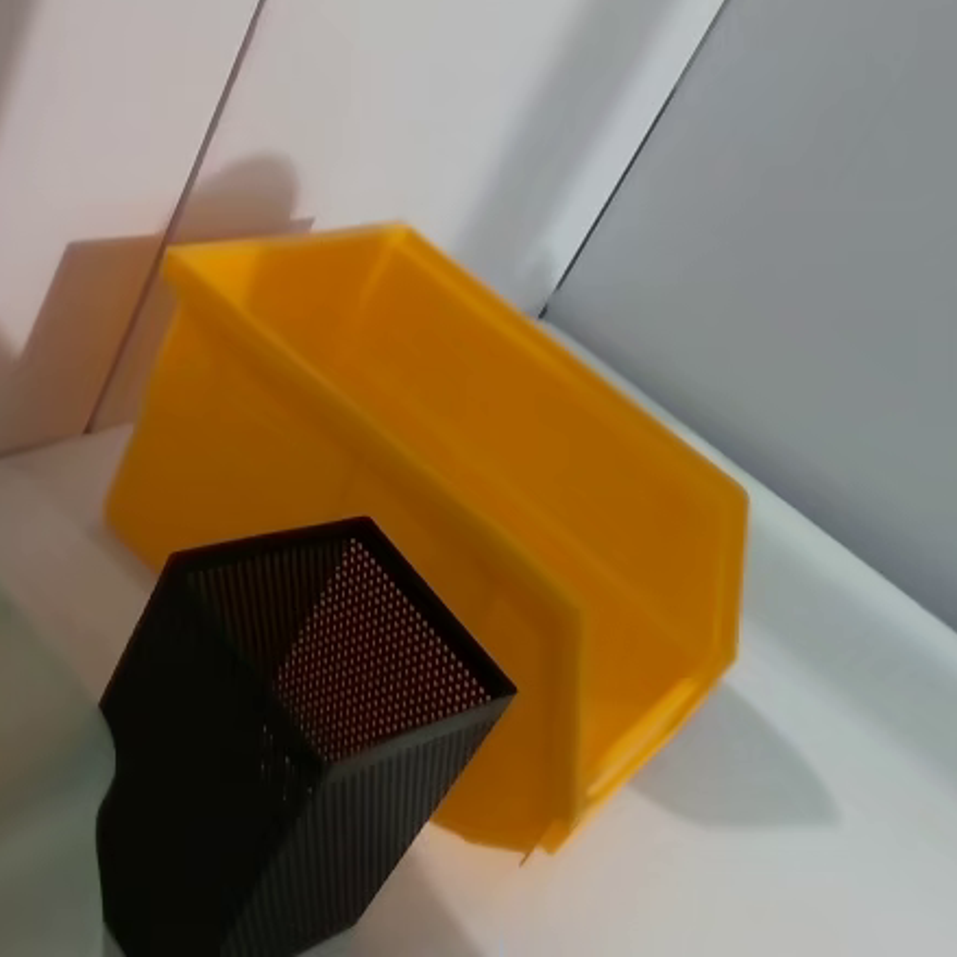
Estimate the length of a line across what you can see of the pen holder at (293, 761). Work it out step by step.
Real span ≈ 10.0 cm
Opposite edges: (124, 651), (406, 849)
Span in the image = sqrt((406 - 124)^2 + (849 - 651)^2) = 345 px
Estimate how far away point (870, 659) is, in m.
0.698
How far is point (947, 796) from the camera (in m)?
0.628
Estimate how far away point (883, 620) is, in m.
0.738
